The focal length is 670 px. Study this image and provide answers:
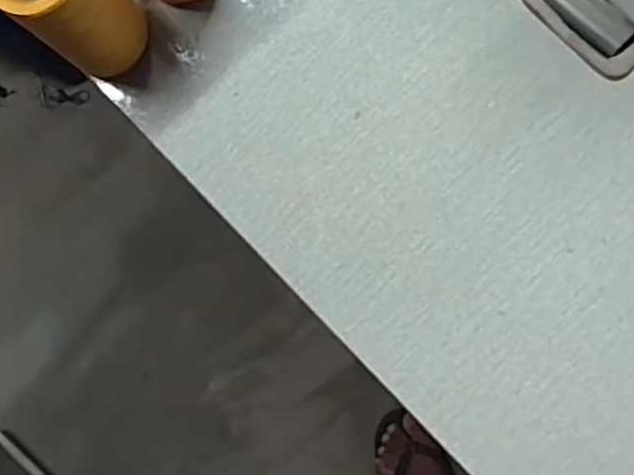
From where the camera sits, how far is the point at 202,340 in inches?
44.64

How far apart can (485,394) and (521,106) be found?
0.17m

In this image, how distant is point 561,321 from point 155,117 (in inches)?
10.34

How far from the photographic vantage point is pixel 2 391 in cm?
111.4

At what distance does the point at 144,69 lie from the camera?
395mm

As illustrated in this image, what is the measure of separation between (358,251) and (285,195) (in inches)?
2.13

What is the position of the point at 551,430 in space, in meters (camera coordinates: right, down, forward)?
(0.131, 0.107, 0.385)

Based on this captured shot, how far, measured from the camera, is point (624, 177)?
385 millimetres

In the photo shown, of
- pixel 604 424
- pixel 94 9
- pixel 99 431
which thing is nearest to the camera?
pixel 94 9

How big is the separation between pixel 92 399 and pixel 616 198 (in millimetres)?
981

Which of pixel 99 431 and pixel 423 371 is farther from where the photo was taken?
pixel 99 431

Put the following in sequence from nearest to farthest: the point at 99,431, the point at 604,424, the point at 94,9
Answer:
the point at 94,9, the point at 604,424, the point at 99,431

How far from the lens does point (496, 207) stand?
387 millimetres

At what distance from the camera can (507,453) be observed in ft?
1.26

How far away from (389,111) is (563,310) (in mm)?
150

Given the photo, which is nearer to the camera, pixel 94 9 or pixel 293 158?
pixel 94 9

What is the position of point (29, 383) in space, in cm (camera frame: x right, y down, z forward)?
(-48.1, 24.4, 112.5)

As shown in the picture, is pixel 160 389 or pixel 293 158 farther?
pixel 160 389

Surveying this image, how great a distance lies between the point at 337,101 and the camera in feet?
1.28

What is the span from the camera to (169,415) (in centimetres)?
113.8

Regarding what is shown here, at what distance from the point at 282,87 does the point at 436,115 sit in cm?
9.2

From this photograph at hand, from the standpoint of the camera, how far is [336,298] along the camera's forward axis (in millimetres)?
389

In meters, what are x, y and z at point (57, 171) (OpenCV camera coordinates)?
(-0.460, -0.118, 1.172)
